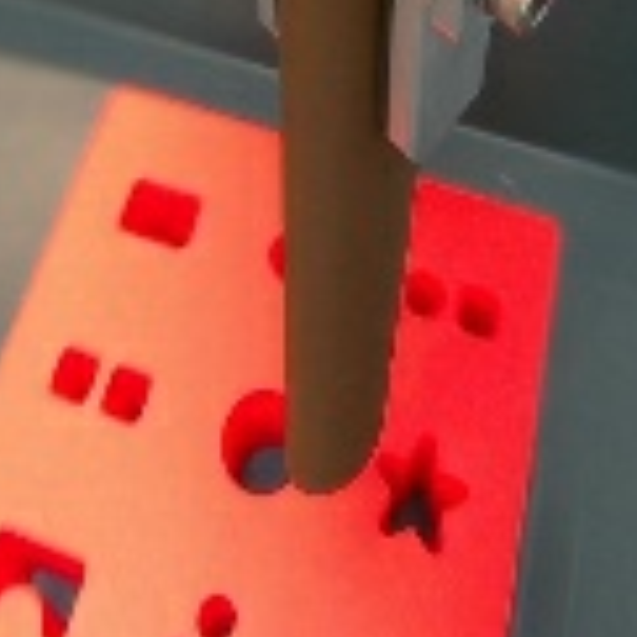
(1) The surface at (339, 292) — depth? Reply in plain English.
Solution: About 6.6 inches from the camera.
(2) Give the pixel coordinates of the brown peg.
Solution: (339, 123)
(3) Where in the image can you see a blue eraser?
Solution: This image doesn't seem to have a blue eraser in it.
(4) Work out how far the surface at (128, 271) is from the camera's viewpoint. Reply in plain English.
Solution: Maybe 14.9 inches.
